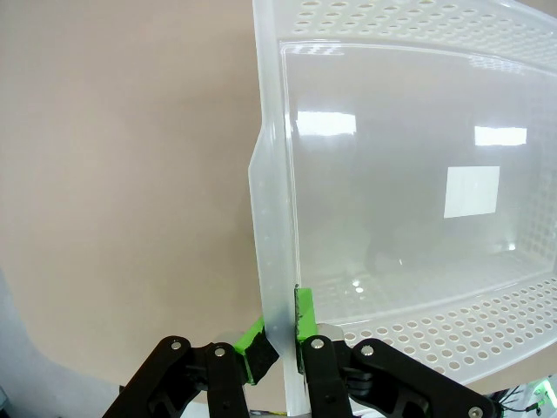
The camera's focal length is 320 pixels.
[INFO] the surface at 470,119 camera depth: 19.4 cm.
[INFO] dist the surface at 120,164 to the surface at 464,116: 27.2 cm.
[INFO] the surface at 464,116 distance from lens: 19.3 cm.
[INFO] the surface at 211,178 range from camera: 23.5 cm.
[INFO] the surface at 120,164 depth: 23.9 cm.
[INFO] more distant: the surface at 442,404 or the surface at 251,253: The surface at 251,253.
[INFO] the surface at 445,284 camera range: 23.0 cm.
